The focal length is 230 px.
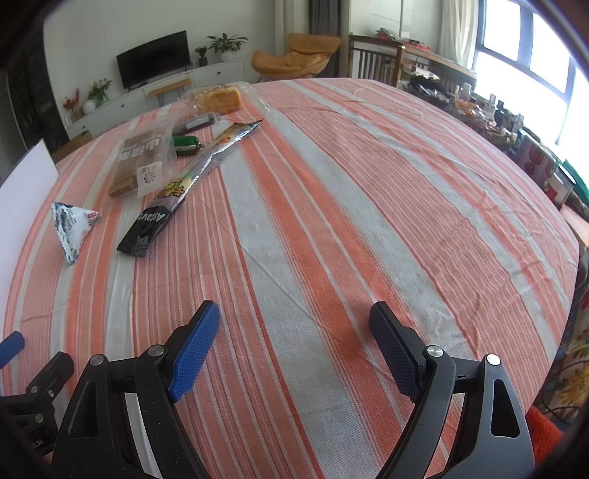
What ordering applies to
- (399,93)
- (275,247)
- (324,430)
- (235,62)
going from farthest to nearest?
(235,62) → (399,93) → (275,247) → (324,430)

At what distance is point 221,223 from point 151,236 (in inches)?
2.10

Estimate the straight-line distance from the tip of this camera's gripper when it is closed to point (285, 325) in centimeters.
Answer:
1.6

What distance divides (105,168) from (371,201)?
36.2 centimetres

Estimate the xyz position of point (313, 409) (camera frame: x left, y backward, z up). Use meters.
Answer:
(-0.010, -0.087, -0.079)

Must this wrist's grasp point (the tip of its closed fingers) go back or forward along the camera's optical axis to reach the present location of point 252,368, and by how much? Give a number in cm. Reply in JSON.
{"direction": "back", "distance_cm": 2.8}

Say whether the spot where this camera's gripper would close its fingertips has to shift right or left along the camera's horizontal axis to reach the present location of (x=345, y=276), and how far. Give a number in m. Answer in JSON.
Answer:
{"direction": "right", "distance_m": 0.031}

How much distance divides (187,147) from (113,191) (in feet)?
0.316

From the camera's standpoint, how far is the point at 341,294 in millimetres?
126

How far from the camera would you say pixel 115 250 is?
5.83 inches

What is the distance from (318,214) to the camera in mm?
166

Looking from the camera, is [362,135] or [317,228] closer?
[317,228]

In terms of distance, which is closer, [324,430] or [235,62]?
[324,430]

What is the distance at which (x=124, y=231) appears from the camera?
0.161 meters

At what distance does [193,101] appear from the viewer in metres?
0.270

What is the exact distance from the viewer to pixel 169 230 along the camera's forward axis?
0.160m

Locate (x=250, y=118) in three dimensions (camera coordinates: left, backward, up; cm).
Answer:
(5.9, -29.1, 18.1)

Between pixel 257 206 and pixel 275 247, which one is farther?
pixel 257 206

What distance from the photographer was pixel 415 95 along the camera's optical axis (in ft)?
1.854

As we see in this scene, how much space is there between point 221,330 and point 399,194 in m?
0.175

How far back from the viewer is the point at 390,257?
141 millimetres

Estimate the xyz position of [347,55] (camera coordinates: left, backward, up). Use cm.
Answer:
(-57.0, -167.1, 191.1)

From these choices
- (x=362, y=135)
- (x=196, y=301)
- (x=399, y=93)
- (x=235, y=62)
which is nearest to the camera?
(x=196, y=301)

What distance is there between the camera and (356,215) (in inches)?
6.52

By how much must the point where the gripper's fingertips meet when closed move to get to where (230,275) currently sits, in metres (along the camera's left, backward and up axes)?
(0.039, -0.006, 0.017)

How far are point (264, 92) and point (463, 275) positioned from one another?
1.527ft

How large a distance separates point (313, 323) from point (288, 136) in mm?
218
